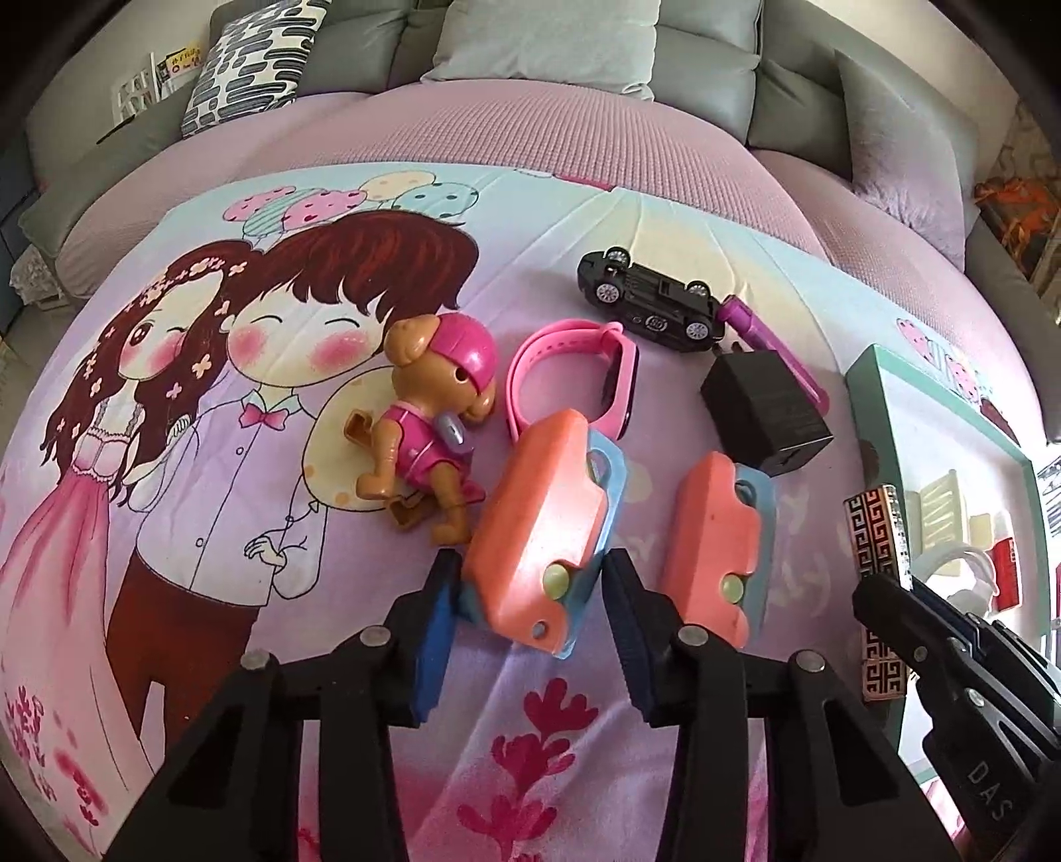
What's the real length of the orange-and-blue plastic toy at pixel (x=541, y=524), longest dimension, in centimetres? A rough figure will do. 7
